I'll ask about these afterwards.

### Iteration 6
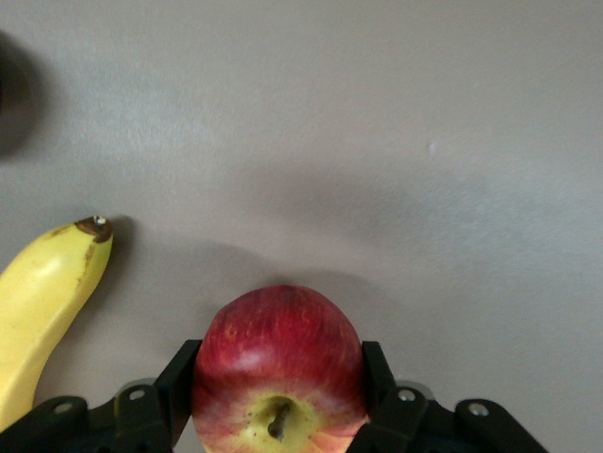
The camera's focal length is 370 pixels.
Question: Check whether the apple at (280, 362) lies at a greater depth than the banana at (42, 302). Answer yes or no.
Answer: No.

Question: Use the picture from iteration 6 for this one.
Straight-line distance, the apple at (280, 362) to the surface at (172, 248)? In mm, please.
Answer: About 104 millimeters, straight-line.

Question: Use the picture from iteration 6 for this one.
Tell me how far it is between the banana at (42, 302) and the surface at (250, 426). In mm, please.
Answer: About 111 millimeters.


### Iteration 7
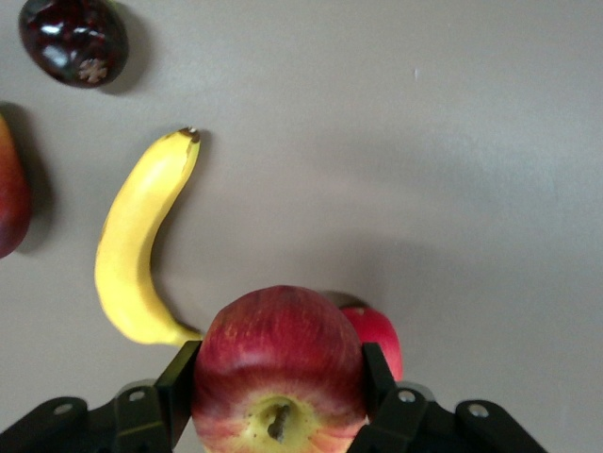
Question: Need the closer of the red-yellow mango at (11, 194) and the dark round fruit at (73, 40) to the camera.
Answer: Pretty sure it's the dark round fruit.


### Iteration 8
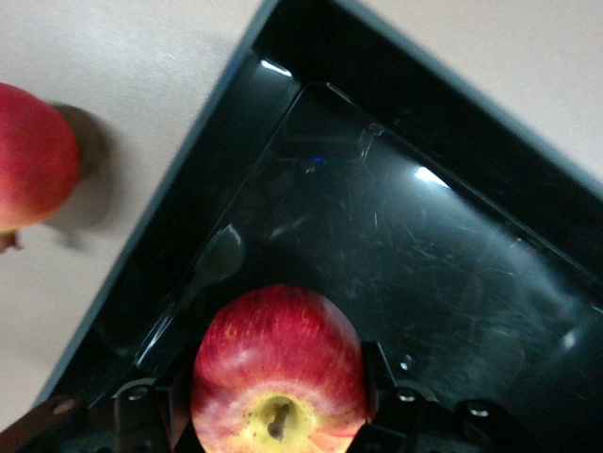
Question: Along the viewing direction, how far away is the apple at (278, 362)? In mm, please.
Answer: Somewhere near 120 millimeters.


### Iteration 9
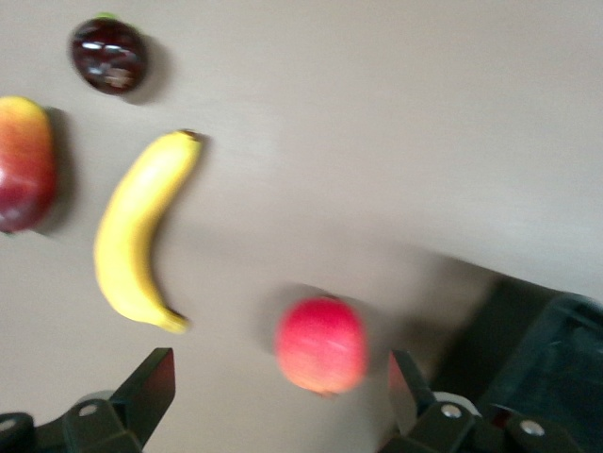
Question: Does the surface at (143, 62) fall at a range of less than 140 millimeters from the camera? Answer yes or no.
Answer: No.

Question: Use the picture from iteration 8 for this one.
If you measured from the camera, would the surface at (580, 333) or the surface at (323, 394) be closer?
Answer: The surface at (323, 394) is closer to the camera.

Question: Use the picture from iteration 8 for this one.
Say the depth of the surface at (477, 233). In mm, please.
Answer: Estimated at 215 millimeters.

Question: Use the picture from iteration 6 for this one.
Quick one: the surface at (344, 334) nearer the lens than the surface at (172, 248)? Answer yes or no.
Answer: Yes.

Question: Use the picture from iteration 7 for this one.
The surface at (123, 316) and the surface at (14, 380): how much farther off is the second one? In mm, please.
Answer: 60 millimeters.

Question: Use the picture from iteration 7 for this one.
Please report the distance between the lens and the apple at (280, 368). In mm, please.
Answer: The apple at (280, 368) sits about 121 millimeters away.

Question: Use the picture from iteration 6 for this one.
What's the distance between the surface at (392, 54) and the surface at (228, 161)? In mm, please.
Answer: Close to 100 millimeters.

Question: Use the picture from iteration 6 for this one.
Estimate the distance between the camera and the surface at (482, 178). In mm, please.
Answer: 200 millimeters from the camera.

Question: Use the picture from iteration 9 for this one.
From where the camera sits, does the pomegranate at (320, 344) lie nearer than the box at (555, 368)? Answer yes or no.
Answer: Yes.

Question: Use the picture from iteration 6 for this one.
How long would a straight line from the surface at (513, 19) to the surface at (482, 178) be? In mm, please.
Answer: Straight line: 82 millimeters.

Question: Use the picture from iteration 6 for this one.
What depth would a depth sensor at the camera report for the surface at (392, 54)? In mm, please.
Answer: Estimated at 186 millimeters.

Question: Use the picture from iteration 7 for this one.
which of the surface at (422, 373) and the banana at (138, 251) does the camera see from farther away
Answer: The surface at (422, 373) is further away.

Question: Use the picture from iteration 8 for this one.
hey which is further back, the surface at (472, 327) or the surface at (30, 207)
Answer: the surface at (472, 327)

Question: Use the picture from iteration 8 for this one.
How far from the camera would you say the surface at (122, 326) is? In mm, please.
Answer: Depth: 176 millimeters.

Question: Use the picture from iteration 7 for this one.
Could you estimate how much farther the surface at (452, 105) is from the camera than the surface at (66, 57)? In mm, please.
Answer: The surface at (452, 105) sits 52 millimeters further back.

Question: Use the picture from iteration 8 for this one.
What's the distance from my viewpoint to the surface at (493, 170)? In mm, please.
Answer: 158 millimeters.

